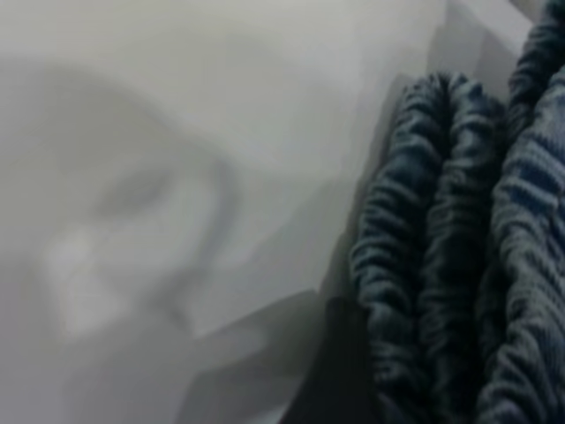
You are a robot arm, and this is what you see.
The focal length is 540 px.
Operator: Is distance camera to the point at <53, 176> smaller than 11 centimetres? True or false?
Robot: true
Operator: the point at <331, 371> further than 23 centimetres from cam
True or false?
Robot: false
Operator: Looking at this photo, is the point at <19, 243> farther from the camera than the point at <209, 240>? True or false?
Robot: false
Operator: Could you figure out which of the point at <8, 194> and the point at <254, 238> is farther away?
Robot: point at <254, 238>
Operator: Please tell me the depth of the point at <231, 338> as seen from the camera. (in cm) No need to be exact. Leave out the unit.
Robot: 11
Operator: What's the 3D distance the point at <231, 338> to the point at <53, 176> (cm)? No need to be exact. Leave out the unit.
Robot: 5
